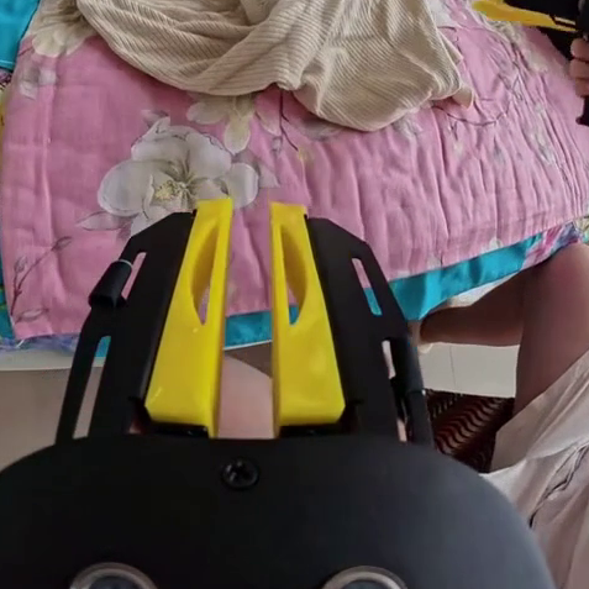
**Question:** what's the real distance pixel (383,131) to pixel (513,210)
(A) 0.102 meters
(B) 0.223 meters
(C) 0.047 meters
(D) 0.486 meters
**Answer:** B

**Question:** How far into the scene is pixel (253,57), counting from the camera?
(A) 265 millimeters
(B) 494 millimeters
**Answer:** A

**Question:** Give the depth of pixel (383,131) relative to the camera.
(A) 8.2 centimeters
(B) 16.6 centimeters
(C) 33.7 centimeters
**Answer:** C

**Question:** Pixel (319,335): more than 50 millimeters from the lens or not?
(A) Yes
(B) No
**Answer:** A

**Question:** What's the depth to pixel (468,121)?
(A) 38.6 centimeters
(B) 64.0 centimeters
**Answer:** A

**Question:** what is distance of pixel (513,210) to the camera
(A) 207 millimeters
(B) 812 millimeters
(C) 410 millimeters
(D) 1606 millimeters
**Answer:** C

